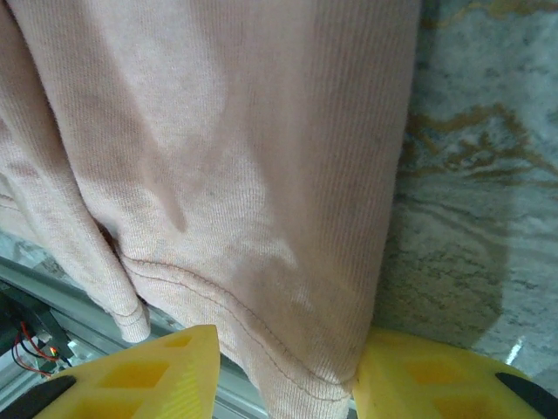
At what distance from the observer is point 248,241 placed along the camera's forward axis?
88 millimetres

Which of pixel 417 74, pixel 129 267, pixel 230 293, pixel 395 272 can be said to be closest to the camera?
pixel 417 74

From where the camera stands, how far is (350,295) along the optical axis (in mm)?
68

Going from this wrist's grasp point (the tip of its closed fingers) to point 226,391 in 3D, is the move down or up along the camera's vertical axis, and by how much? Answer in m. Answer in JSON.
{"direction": "down", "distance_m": 0.055}

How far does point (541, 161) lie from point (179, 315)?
0.403ft

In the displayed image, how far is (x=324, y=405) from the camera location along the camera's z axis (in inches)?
3.33

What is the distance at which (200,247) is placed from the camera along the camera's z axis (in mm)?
104

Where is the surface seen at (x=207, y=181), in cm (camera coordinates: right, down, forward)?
(-1.8, -0.7, 8.6)

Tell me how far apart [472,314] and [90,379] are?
76 mm

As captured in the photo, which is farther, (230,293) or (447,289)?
(230,293)

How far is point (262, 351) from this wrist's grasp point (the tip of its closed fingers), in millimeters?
8

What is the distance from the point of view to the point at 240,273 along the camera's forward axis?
97 millimetres

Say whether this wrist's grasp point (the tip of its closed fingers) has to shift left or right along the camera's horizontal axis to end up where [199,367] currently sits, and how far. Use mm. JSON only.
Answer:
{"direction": "left", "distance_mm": 19}

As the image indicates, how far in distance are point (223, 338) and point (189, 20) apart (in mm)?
97

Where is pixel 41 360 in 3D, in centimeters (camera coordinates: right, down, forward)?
(-25.8, 16.2, 36.4)

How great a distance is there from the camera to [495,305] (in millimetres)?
63

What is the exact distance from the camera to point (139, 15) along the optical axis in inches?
2.73

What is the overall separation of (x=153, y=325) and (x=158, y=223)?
92 mm

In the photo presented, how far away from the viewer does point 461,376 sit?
0.211 ft

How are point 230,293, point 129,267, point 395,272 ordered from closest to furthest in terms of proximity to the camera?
point 395,272
point 230,293
point 129,267

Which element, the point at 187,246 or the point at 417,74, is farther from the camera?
the point at 187,246

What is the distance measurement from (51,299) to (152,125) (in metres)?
0.28

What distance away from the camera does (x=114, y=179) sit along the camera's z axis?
0.330 feet

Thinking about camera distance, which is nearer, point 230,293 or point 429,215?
point 429,215

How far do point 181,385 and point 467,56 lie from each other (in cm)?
7.2

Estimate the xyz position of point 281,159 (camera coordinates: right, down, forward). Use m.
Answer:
(0.000, -0.010, 0.066)

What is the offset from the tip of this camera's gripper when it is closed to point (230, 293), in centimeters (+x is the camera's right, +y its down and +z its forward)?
(-1.6, -0.9, 1.2)
